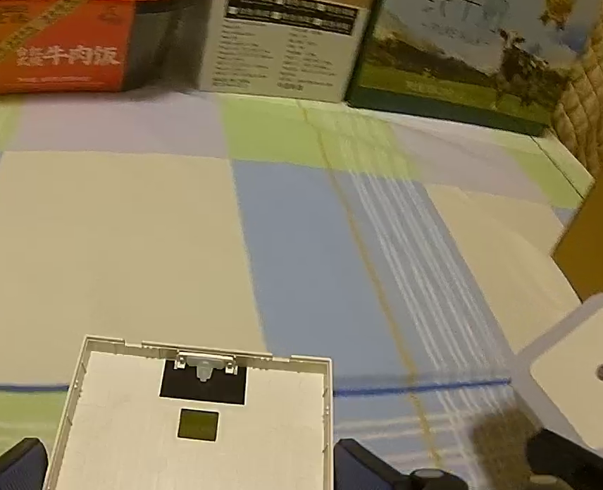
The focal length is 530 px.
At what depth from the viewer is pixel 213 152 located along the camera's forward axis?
0.339 metres

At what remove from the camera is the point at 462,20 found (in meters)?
0.428

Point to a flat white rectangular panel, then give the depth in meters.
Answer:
[195,472], 0.142 meters

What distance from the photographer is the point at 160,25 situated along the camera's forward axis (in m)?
0.347

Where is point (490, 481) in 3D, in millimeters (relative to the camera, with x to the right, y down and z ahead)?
(91, 102, 212)

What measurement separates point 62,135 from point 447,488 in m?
0.309

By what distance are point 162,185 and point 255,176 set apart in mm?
61

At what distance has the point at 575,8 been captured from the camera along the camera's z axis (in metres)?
0.455

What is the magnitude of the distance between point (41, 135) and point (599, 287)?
388mm

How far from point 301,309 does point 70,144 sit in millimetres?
180

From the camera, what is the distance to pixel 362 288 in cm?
27.9

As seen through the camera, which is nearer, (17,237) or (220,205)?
(17,237)

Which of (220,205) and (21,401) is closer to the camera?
(21,401)

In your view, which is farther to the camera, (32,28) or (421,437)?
(32,28)

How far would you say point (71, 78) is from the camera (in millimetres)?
341

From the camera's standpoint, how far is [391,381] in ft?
0.777

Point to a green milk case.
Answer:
(477, 34)

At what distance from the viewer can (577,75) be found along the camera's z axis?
0.636 meters

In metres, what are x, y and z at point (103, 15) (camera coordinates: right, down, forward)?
(-0.122, -0.157, 0.308)

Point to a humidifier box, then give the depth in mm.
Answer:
(288, 19), 387 mm
